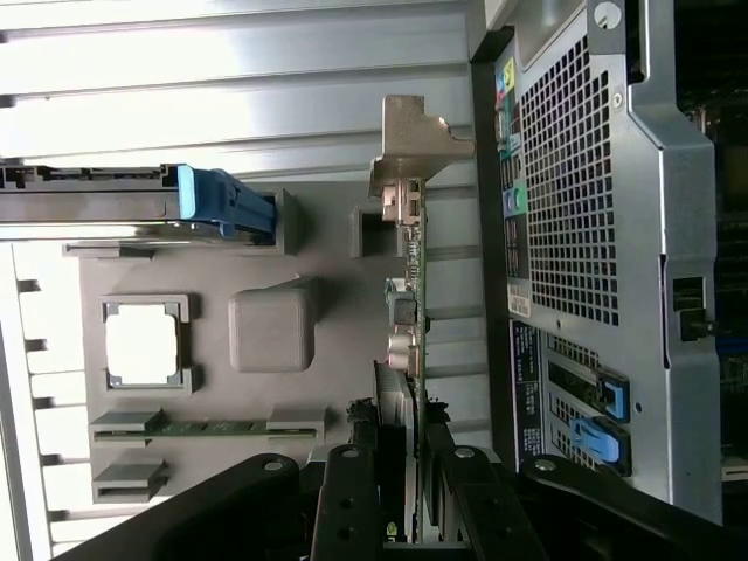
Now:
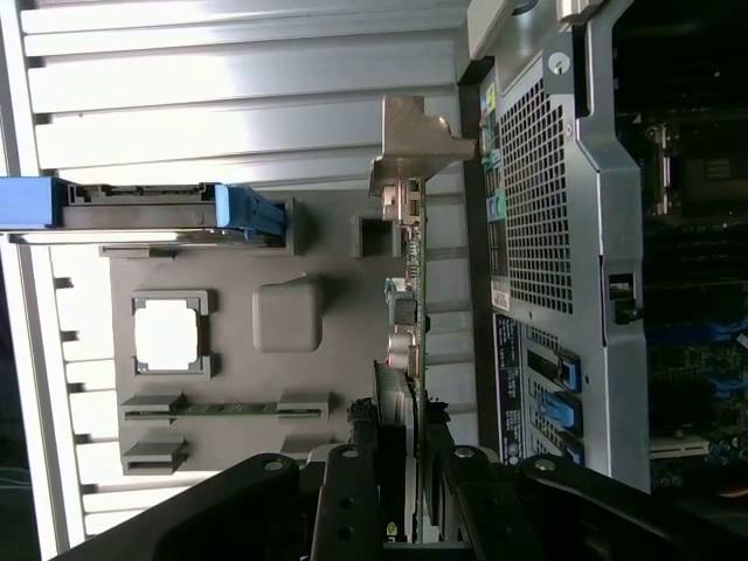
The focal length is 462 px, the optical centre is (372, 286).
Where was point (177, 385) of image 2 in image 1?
[154, 400]
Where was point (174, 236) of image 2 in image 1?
[134, 231]
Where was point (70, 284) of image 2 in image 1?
[37, 287]
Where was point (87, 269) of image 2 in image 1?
[54, 270]
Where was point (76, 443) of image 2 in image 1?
[43, 465]
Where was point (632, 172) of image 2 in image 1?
[705, 149]
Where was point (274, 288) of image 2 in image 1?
[254, 294]
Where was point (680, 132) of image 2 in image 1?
[721, 116]
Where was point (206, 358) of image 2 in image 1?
[187, 370]
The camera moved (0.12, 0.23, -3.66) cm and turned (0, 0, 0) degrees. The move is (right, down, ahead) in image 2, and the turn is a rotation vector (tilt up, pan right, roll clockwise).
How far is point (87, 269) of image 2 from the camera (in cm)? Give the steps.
Match in image 1: (54, 270)
Lens distortion: small
Corrected for the turn = (54, 270) rotated by (0, 0, 0) degrees = (54, 270)
Disparity in x = 54 − 87 = -33 px
Pixels from centre = 54 − 372 = -318 px
Depth = (focal length × move right − pixels from centre × move ahead) ÷ disparity = (462 × 0.12 − (-318) × (-3.66)) ÷ (-33) = (55.44 − 1163.88) ÷ (-33) = -1108.44 ÷ (-33) = 33.6 cm
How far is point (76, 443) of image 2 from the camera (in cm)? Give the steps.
Match in image 1: (43, 465)
Lens distortion: small
Corrected for the turn = (43, 465) rotated by (0, 0, 0) degrees = (43, 465)
Disparity in x = 43 − 76 = -33 px
Pixels from centre = 43 − 372 = -329 px
Depth = (focal length × move right − pixels from centre × move ahead) ÷ disparity = (462 × 0.12 − (-329) × (-3.66)) ÷ (-33) = (55.44 − 1204.14) ÷ (-33) = -1148.7 ÷ (-33) = 34.8 cm
